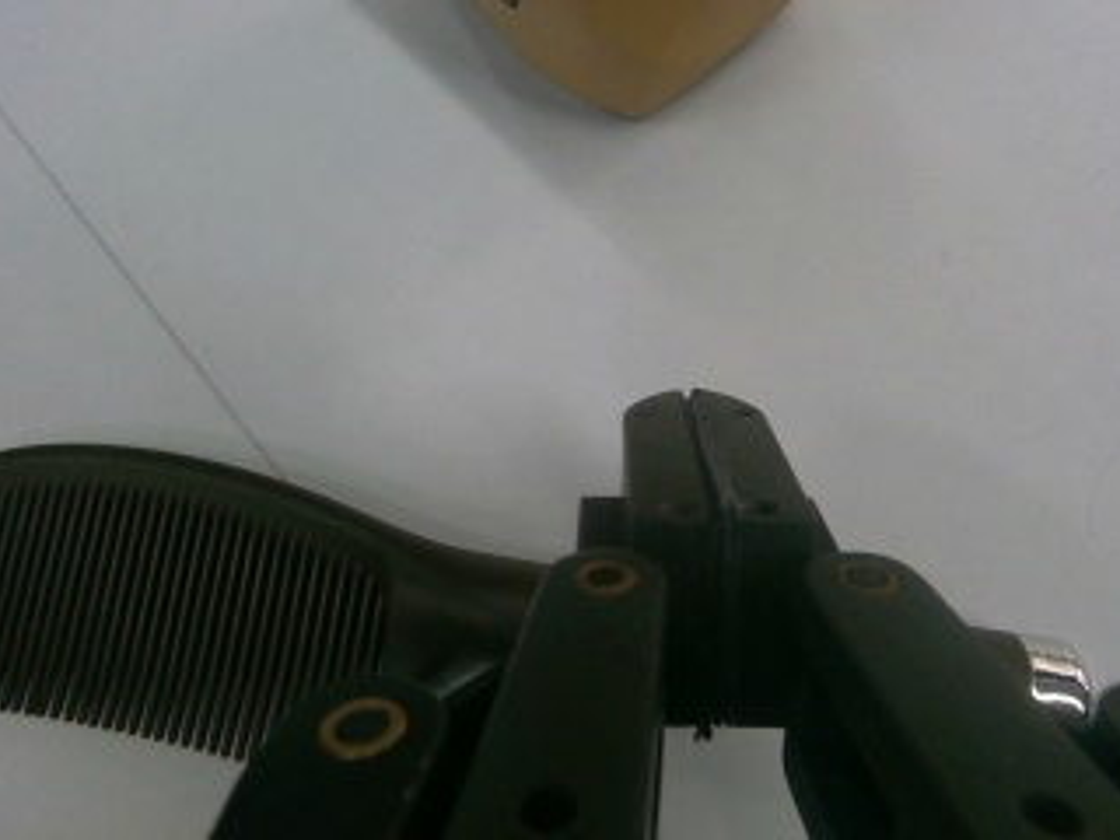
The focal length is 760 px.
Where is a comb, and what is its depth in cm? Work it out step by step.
Pixel: (141, 596)
Endpoints: (179, 744), (229, 468)
Size in pixels = sqrt((229 - 179)^2 + (744 - 468)^2) = 280 px
Actual size: about 5.1 cm
Distance = focal length * actual size / size in pixels = 760 * 5.1 / 280 = 13.8 cm
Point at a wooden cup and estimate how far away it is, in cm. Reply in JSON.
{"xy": [638, 47], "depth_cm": 13.8}
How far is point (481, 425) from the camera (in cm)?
15.1
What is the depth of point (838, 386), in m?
0.150
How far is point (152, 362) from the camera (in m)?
0.157
